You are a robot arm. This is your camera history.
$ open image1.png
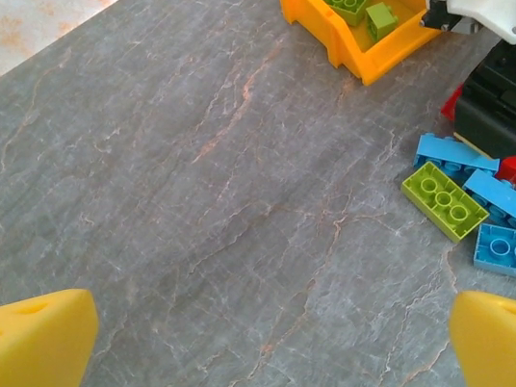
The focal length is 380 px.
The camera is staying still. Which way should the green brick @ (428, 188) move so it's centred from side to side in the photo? left
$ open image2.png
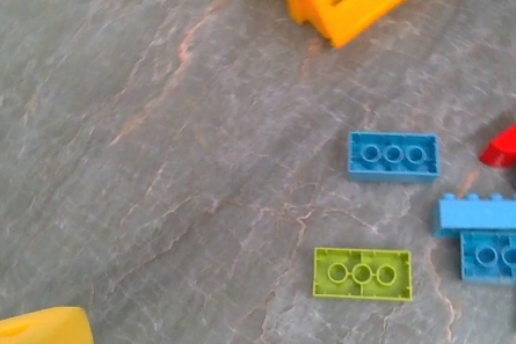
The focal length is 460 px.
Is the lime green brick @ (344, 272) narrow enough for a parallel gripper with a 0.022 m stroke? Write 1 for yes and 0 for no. 0
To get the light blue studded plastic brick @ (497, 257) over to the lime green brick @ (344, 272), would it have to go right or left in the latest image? left
